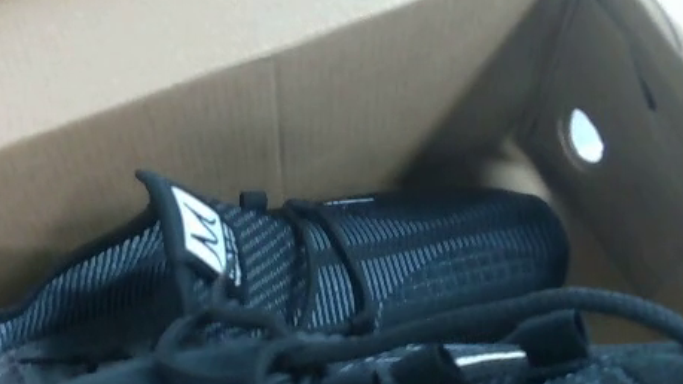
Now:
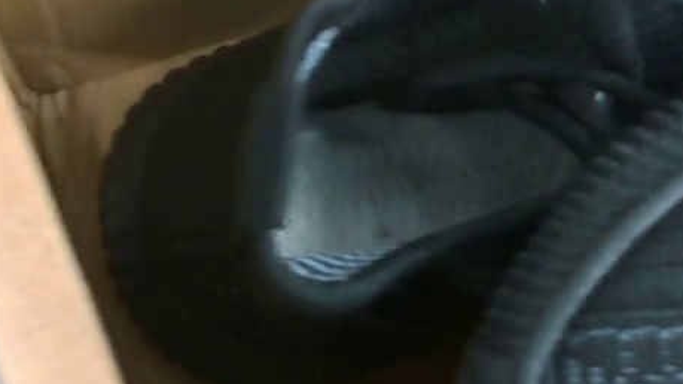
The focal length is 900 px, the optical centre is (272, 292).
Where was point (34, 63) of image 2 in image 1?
out of view
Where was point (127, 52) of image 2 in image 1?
out of view
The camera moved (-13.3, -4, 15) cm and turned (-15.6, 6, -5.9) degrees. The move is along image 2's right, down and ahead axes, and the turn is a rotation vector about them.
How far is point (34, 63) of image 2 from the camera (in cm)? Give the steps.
Match in image 1: out of view, so can't triangulate
Depth ≈ 21.0 cm
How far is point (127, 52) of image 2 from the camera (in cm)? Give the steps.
Match in image 1: out of view, so can't triangulate
Depth ≈ 21.9 cm
